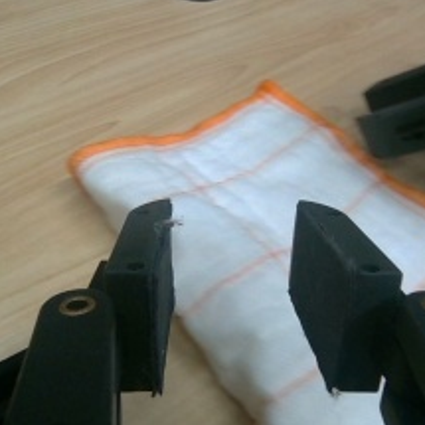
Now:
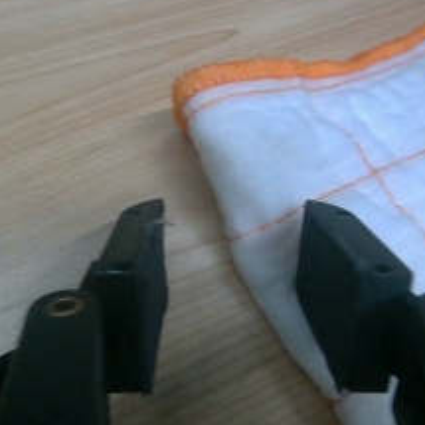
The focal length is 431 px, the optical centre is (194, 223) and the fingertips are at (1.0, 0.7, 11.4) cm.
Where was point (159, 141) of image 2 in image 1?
[68, 198]
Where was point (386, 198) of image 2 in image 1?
[217, 211]
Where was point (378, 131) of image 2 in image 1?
[201, 169]
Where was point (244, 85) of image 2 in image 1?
[109, 153]
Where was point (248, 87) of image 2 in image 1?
[116, 157]
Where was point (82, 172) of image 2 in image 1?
[20, 224]
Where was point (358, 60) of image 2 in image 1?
[193, 130]
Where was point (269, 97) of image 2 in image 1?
[131, 161]
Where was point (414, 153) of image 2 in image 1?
[224, 179]
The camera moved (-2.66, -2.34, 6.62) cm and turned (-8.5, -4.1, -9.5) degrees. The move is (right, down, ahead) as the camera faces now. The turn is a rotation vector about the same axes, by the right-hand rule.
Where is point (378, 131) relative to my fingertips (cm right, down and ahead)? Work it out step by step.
Match in image 1: (201, 169)
Lens distortion: small
With the camera's turn undone = (201, 169) rotated by (8.5, 4.1, 9.5) degrees = (247, 107)
Parallax in x = 247 − 378 = -131 px
Pixels from centre = 247 − 194 = 53 px
Depth = (focal length × move right − pixels from centre × move ahead) / parallax = (431 × (-2.66) − 53 × 6.62) / (-131) = (-1146.46 − 350.86) / (-131) = -1497.32 / (-131) = 11.4 cm
Right of the camera = (x − centre x) × depth / focal length = (378 − 194) × 11.4 / 431 = 4.9 cm
Down from the camera = (y − centre y) × depth / focal length = (131 − 223) × 11.4 / 431 = -2.4 cm
Offset = (right, down, depth) − fingertips = (4.9, -2.4, 11.4) − (1.0, 0.7, 11.4) = (3.9, -3.1, 0.0) cm
Between the fingers? no
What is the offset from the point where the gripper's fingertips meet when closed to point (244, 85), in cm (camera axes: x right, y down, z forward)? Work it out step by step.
Match in image 1: (109, 153)
Lens distortion: small
With the camera's turn undone = (109, 153) rotated by (8.5, 4.1, 9.5) degrees = (156, 76)
Parallax in x = 156 − 244 = -88 px
Pixels from centre = 156 − 194 = -38 px
Depth = (focal length × move right − pixels from centre × move ahead) / parallax = (431 × (-2.66) − (-38) × 6.62) / (-88) = (-1146.46 − (-251.56)) / (-88) = -894.9 / (-88) = 10.2 cm
Right of the camera = (x − centre x) × depth / focal length = (244 − 194) × 10.2 / 431 = 1.2 cm
Down from the camera = (y − centre y) × depth / focal length = (85 − 223) × 10.2 / 431 = -3.3 cm
Offset = (right, down, depth) − fingertips = (1.2, -3.3, 10.2) − (1.0, 0.7, 11.4) = (0.2, -4.0, -1.2) cm
Between the fingers? no
